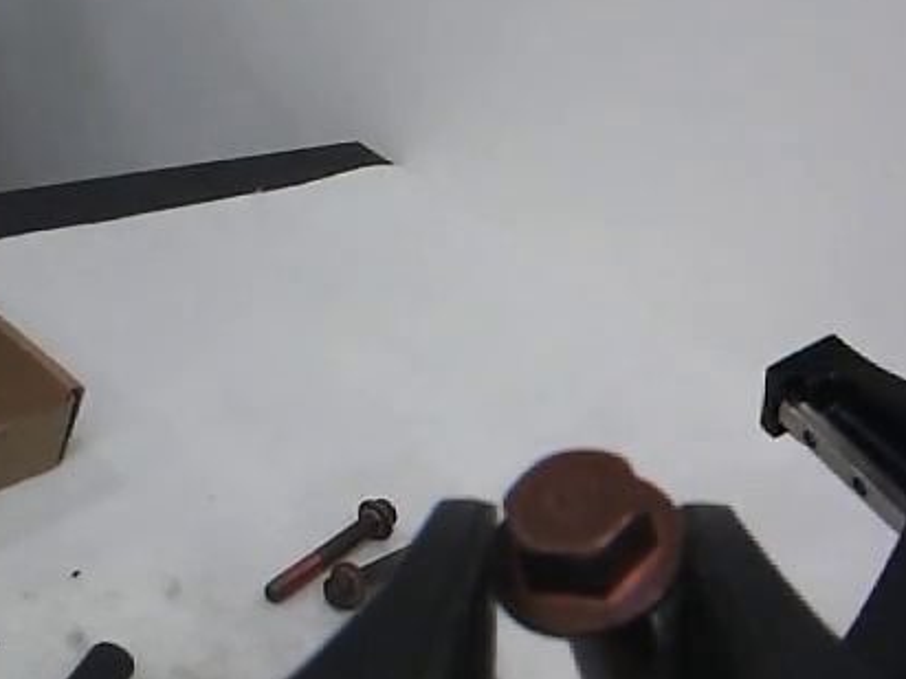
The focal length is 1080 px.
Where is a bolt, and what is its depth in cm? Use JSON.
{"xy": [377, 517], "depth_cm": 50.0}
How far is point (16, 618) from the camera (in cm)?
40.3
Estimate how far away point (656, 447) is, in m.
0.668
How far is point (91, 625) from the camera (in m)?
0.413
